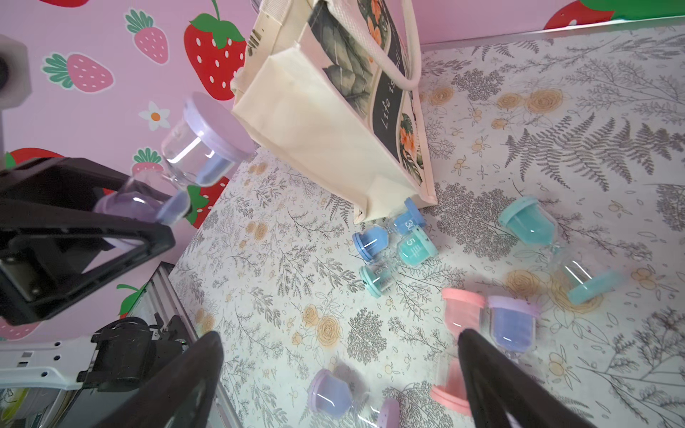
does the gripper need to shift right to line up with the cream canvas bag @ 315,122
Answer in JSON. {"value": false}
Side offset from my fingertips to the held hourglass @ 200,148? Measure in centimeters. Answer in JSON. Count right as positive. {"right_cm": -7.5}
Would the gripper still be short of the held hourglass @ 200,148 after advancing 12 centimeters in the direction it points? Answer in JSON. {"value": false}
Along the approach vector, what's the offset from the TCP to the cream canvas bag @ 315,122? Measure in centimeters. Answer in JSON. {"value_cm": 20.9}
